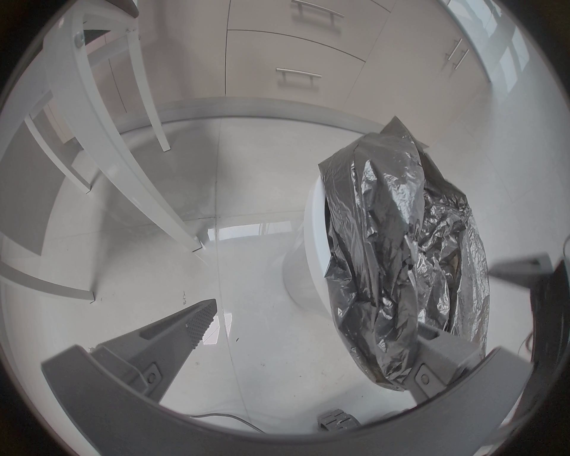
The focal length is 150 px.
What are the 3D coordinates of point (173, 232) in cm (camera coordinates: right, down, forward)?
(-17.8, 0.7, 21.3)

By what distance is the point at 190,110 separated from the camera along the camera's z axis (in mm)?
447

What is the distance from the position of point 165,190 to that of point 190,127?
30.5cm

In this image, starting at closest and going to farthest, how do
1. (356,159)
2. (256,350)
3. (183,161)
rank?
1. (356,159)
2. (256,350)
3. (183,161)

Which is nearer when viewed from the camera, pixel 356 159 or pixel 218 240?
pixel 356 159

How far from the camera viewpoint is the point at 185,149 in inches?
16.41

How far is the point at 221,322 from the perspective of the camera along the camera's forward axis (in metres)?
0.264

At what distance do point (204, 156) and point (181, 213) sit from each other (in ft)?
0.683

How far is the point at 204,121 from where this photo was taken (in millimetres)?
491

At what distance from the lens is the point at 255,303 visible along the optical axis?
29.5 centimetres

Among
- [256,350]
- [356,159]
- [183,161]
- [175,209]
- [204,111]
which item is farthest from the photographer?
[204,111]

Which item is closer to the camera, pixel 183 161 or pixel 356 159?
pixel 356 159

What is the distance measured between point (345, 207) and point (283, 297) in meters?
0.279

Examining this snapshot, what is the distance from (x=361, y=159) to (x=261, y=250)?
0.973 ft

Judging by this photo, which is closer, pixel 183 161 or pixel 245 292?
pixel 245 292

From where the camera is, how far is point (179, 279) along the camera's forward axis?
0.277 meters

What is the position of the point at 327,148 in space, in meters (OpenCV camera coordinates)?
(0.171, -0.317, 0.558)

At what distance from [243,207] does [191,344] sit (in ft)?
1.116

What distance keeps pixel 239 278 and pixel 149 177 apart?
1.329ft

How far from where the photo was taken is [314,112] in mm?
563

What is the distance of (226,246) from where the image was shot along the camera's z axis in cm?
33.0

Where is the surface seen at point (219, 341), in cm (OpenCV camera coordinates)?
(-12.8, 22.5, 24.8)

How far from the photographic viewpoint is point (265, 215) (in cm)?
38.1
